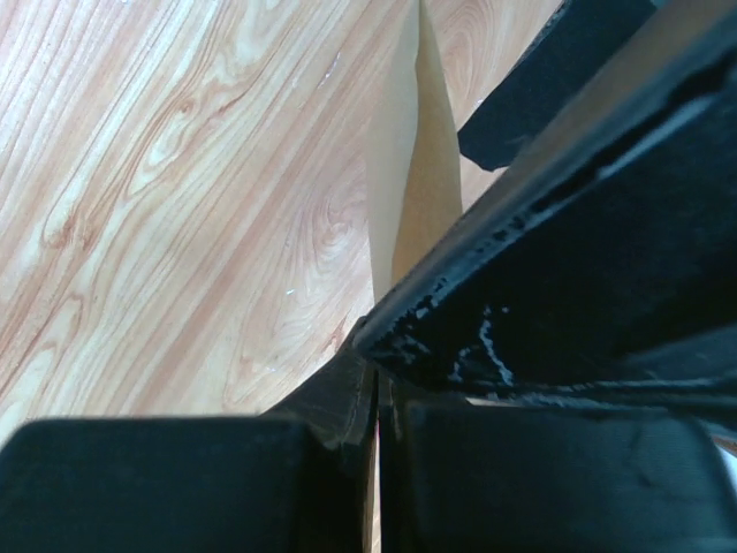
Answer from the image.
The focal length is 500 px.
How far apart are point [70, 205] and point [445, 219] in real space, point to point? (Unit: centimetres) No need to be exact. 16 cm
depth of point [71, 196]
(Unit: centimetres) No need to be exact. 19 cm
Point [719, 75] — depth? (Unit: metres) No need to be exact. 0.04 m
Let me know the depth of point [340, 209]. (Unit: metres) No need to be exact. 0.25 m
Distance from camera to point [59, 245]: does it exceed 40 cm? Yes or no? no
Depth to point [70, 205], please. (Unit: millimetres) 196 mm
